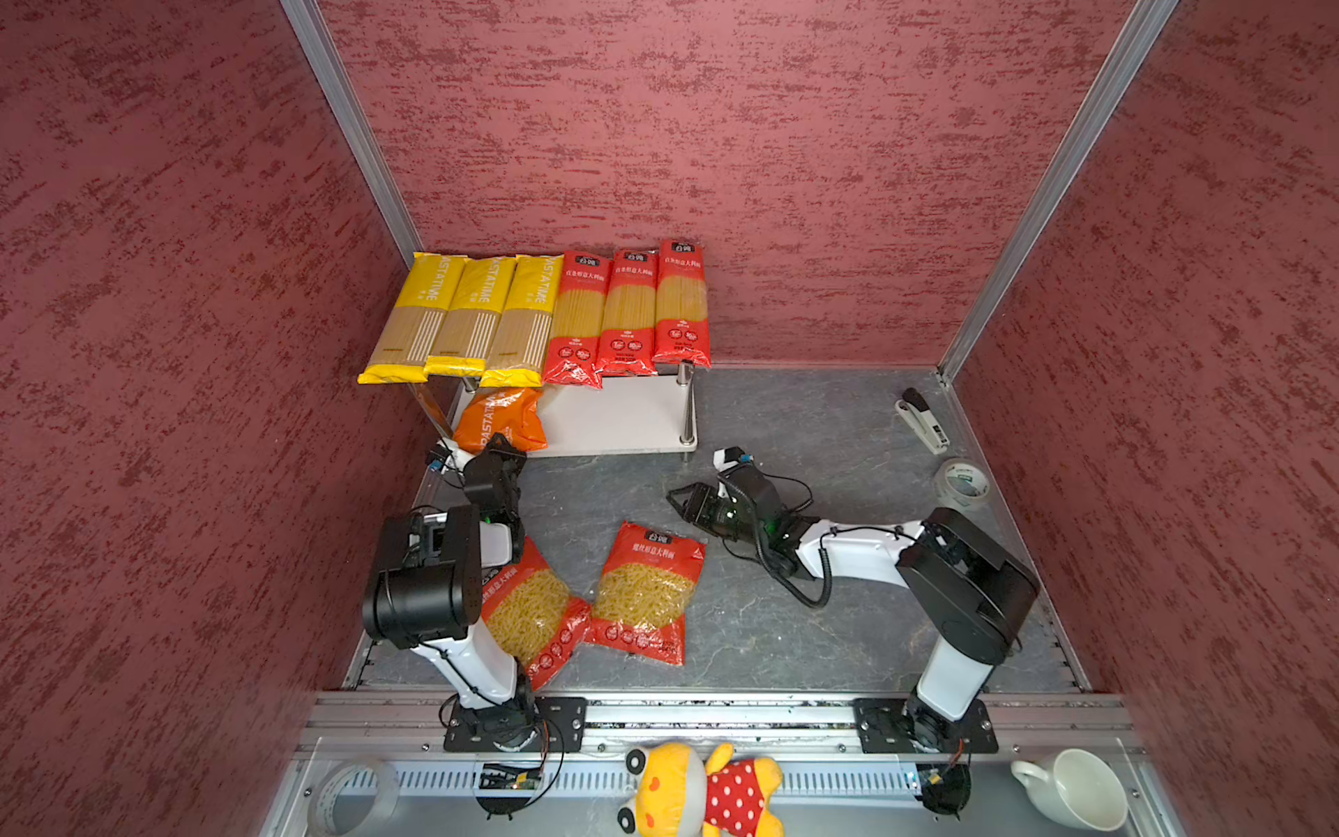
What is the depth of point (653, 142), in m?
0.85
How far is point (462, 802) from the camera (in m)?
0.71
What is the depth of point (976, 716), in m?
0.76
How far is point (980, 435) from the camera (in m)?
1.16
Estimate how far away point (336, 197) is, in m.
0.81
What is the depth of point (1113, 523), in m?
0.79
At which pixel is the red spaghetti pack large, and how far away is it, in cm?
(579, 305), 80.0 cm
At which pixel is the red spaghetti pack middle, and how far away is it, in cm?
(629, 330), 75.8 cm
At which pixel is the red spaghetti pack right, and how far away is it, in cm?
(681, 337), 75.6 cm
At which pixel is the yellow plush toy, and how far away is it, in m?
(678, 789), 0.645 m
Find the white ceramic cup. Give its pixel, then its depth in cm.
(1079, 789), 70.1 cm
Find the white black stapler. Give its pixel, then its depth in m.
(923, 422), 1.093 m
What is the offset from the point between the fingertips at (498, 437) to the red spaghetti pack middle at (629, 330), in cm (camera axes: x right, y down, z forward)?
26.7, -16.9, -18.8
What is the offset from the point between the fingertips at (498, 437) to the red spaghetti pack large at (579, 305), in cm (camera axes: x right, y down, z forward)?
18.4, -21.6, -14.6
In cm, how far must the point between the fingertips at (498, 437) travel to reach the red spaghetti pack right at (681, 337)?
42.5
